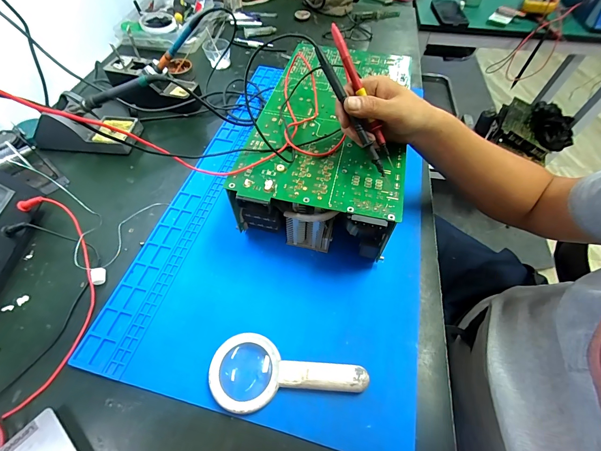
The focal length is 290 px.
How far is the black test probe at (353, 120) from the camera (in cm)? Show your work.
Edges: (315, 45), (384, 174)
True span ≈ 16.5 cm
Apparent span = √((384 - 315)² + (174 - 45)²) = 146 px
Depth = focal length · true span / apparent span = 290 · 16.5 / 146 = 32.8 cm
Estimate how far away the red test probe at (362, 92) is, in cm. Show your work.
Edges: (332, 25), (388, 156)
True span ≈ 16.3 cm
Apparent span = √((388 - 332)² + (156 - 25)²) = 142 px
Depth = focal length · true span / apparent span = 290 · 16.3 / 142 = 33.3 cm
